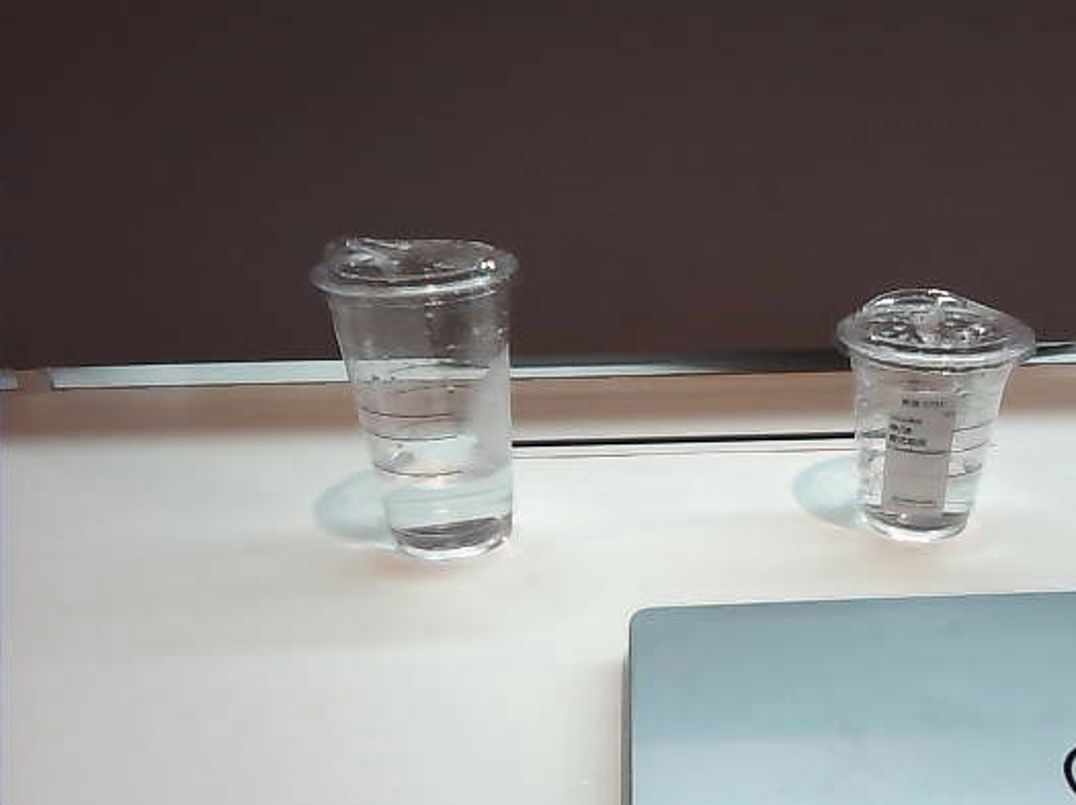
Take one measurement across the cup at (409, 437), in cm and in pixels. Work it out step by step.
Actual span: about 15.7 cm
Endpoints: (408, 551), (413, 240)
Span in the image = sqrt((413 - 408)^2 + (551 - 240)^2) = 311 px
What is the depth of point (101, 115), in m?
0.631
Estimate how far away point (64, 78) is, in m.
0.619
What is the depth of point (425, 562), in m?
0.482
